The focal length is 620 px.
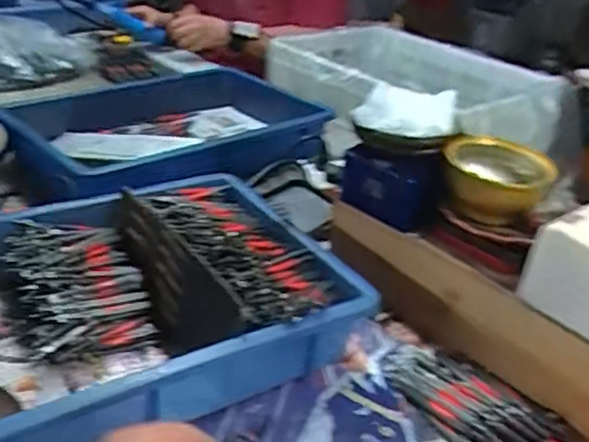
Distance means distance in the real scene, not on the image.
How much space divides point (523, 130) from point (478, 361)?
580 mm

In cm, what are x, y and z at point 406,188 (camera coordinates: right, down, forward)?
(11.5, -3.3, 63.1)

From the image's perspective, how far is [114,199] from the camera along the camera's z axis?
0.662 metres

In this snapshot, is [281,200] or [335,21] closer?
[281,200]

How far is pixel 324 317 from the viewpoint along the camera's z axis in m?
0.522

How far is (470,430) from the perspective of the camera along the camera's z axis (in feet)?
1.671

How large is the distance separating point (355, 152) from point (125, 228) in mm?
256

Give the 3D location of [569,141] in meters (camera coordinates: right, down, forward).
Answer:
(0.533, -0.154, 1.196)

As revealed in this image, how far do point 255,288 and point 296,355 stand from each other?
2.73 inches

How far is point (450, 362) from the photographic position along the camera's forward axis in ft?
1.952

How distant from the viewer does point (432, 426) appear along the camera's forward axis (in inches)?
20.51

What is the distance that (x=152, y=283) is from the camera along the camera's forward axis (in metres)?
0.606

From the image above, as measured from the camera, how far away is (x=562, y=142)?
1190mm

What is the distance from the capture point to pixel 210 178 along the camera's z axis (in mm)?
736

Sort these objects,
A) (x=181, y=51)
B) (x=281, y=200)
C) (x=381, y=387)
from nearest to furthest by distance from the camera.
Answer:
1. (x=381, y=387)
2. (x=281, y=200)
3. (x=181, y=51)

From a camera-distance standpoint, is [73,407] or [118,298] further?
[118,298]

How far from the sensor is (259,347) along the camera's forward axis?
48.6cm

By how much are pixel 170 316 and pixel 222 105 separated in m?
0.655

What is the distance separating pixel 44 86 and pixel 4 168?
1.377ft

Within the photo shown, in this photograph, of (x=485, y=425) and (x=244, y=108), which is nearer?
(x=485, y=425)

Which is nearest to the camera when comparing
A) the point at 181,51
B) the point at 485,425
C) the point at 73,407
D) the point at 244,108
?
the point at 73,407

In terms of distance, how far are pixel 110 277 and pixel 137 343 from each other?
0.243 feet

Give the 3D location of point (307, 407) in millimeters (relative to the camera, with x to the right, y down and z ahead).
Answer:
(11, 163, 536)
